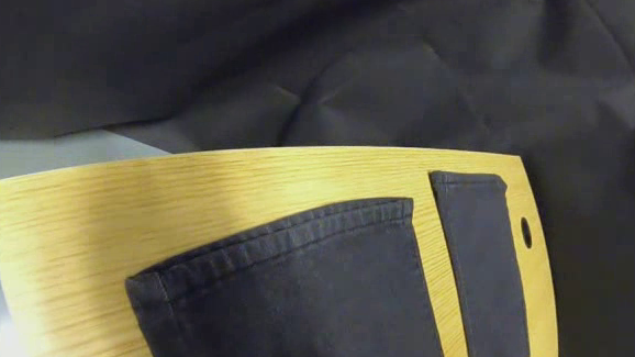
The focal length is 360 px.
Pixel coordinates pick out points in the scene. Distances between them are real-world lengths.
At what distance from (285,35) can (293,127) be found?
317mm

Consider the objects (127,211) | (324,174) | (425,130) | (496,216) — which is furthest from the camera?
(425,130)

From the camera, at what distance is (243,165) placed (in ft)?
0.618

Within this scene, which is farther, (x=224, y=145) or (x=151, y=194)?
(x=224, y=145)

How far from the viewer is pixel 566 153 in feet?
2.057

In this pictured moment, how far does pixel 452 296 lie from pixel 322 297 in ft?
0.554

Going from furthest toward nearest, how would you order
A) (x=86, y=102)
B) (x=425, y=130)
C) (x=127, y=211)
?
(x=425, y=130)
(x=86, y=102)
(x=127, y=211)

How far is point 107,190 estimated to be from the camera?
0.134 meters

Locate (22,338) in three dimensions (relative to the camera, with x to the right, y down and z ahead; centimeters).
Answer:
(-11.2, 6.1, 8.4)

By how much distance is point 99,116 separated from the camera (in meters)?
0.712

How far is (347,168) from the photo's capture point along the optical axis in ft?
0.813

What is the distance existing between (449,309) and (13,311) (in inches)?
12.62

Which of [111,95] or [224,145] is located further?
[224,145]

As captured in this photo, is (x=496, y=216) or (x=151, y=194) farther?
(x=496, y=216)

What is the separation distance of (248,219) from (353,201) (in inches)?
3.27

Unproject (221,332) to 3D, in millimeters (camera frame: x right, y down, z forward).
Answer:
(-43, 78, 139)

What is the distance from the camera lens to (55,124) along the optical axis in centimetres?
64.8

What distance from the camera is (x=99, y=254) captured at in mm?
121

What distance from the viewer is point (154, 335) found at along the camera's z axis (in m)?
0.120

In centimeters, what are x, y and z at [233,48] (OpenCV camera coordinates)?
(-15.1, -29.5, 63.3)

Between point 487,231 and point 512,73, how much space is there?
48.7cm

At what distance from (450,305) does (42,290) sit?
1.021 ft

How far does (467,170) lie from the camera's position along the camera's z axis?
416 millimetres
